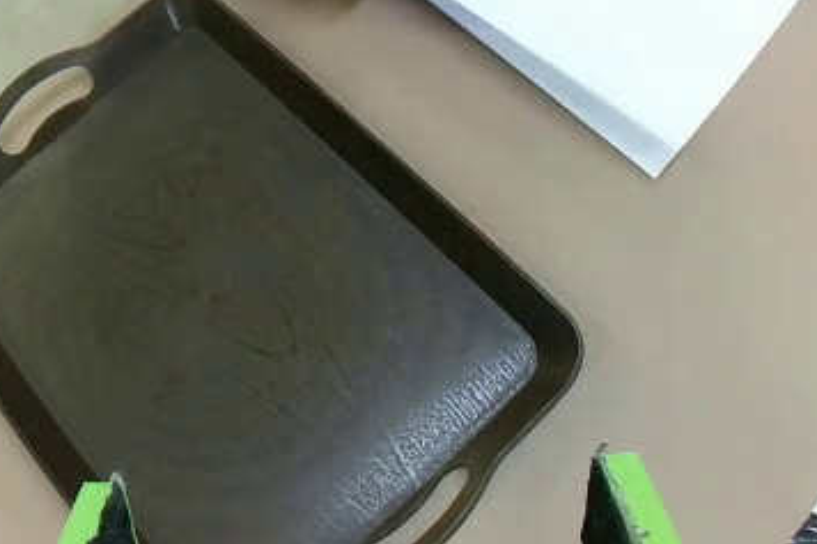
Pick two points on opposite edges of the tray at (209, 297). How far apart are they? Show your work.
Physical span ≈ 29.0 cm
Edges: (62, 491), (380, 147)
Span in pixels = sqrt((380 - 62)^2 + (491 - 147)^2) = 468 px
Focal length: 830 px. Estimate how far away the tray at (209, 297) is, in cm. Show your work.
Depth = focal length * physical span / span in pixels = 830 * 29.0 / 468 = 51.4 cm
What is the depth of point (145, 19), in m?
0.589
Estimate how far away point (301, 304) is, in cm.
51.0
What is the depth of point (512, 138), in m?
0.534
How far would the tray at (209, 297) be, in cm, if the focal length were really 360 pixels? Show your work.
Depth = focal length * physical span / span in pixels = 360 * 29.0 / 468 = 22.3 cm
